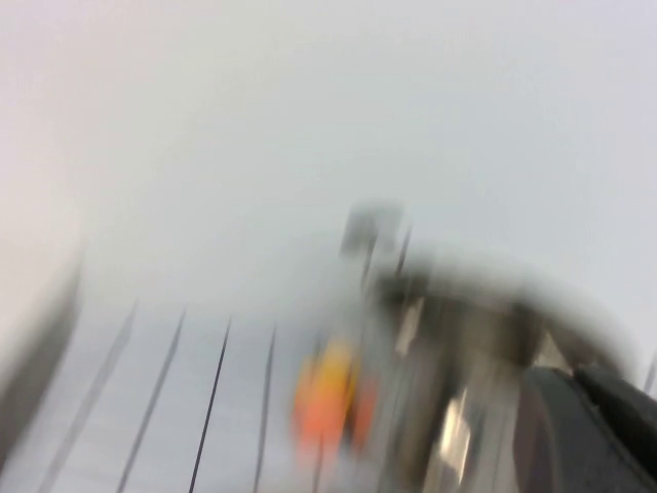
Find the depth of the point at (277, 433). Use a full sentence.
The depth of the point at (277, 433) is 0.553 m.

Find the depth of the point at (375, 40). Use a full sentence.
The depth of the point at (375, 40) is 0.606 m.

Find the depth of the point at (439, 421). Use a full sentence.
The depth of the point at (439, 421) is 0.477 m.

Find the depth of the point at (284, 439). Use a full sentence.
The depth of the point at (284, 439) is 0.549 m.

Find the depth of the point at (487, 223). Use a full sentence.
The depth of the point at (487, 223) is 0.678 m.

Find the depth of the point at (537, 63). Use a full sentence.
The depth of the point at (537, 63) is 0.621 m.

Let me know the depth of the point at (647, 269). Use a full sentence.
From the lens, the point at (647, 269) is about 0.703 m away.

